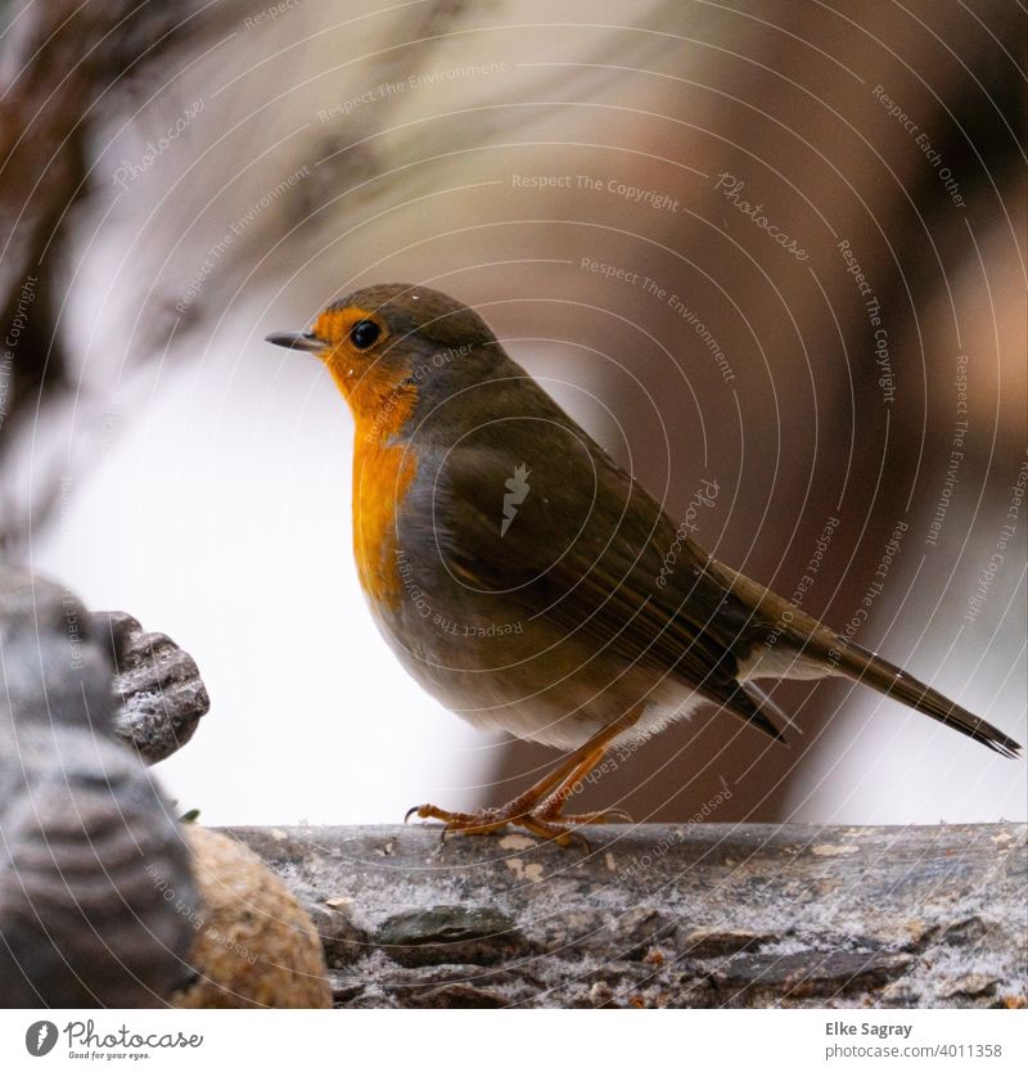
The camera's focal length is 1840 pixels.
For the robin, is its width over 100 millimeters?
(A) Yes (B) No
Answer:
(B) No
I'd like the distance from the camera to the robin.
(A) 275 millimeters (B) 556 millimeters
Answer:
(A) 275 millimeters
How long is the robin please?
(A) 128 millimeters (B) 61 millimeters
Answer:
(A) 128 millimeters
